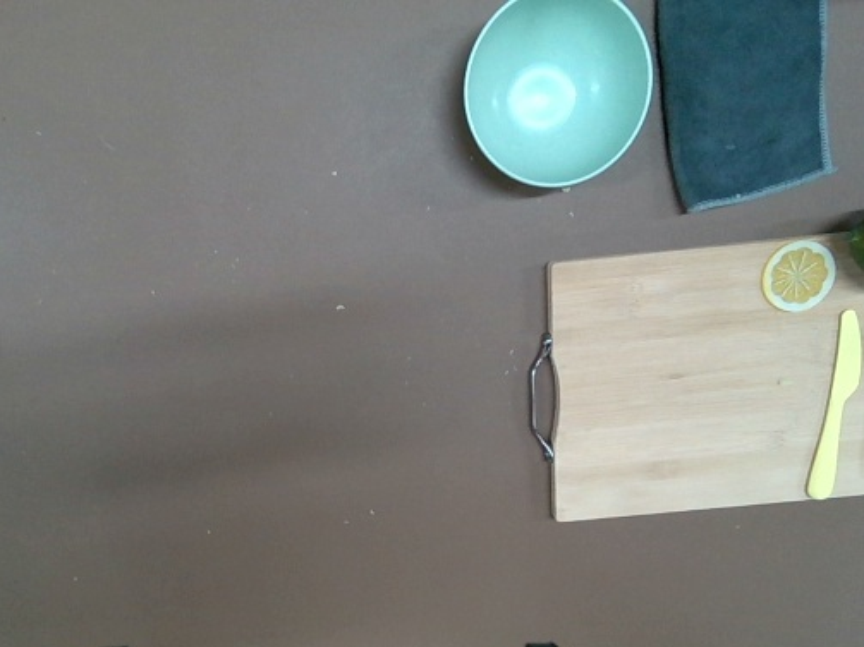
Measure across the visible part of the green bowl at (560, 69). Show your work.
Physical size: about 13.1 cm
Edge pixels: (464, 93), (650, 93)
Size in pixels = 650 - 464 = 186 px
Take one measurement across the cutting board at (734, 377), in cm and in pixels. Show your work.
Physical size: about 23.5 cm
Edge pixels: (726, 246), (742, 505)
Size in pixels = sqrt((742 - 726)^2 + (505 - 246)^2) = 259 px
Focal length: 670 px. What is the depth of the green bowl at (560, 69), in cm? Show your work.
Depth = focal length * physical size / size in pixels = 670 * 13.1 / 186 = 47.2 cm
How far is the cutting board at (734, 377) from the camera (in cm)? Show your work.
Depth = focal length * physical size / size in pixels = 670 * 23.5 / 259 = 60.8 cm
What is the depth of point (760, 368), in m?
0.568
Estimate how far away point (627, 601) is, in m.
0.648
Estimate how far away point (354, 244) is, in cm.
54.9
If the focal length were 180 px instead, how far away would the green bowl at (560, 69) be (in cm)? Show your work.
Depth = focal length * physical size / size in pixels = 180 * 13.1 / 186 = 12.7 cm
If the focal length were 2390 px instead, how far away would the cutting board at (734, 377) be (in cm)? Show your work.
Depth = focal length * physical size / size in pixels = 2390 * 23.5 / 259 = 216.9 cm
